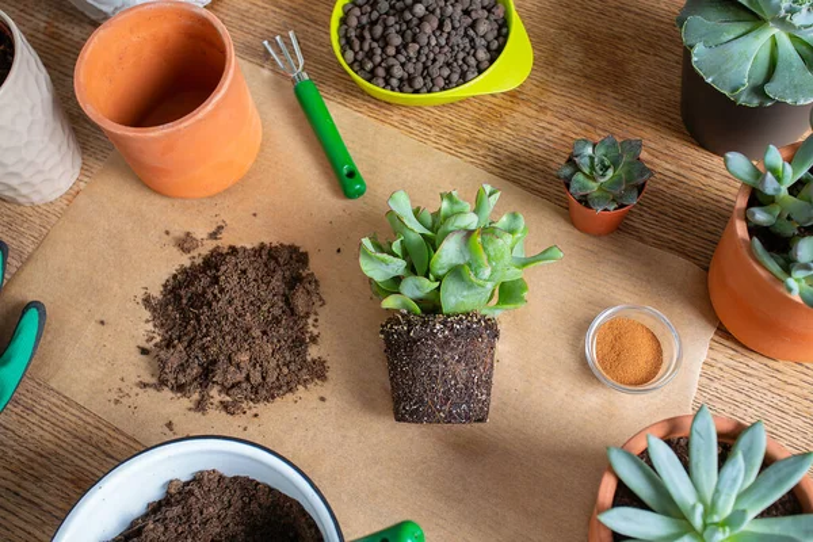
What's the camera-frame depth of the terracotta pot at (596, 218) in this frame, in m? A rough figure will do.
About 0.92 m
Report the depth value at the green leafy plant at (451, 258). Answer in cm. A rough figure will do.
About 83 cm
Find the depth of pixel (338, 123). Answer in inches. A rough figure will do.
About 39 in
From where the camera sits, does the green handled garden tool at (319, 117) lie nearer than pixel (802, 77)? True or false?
False
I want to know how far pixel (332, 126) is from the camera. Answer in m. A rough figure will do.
About 0.97 m
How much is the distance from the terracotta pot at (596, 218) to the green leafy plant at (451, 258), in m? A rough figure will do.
About 0.14 m
